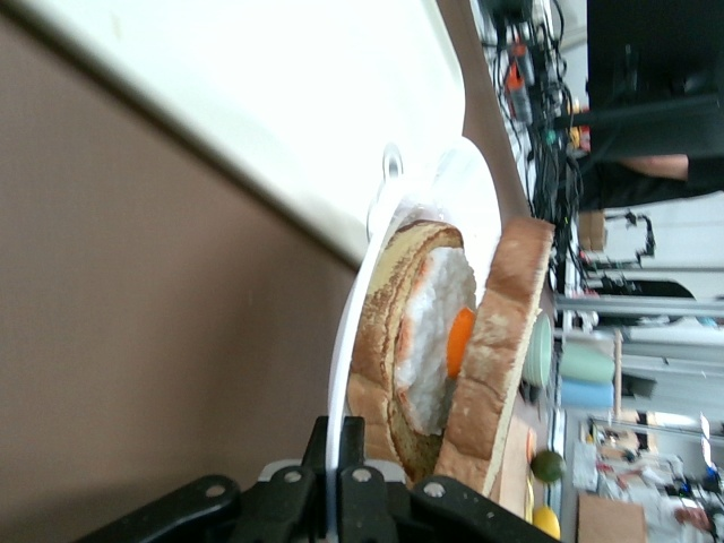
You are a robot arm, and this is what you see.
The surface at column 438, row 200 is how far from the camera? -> approximately 218 millimetres
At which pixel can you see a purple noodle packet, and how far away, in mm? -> purple noodle packet not found
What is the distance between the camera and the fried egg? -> approximately 190 millimetres
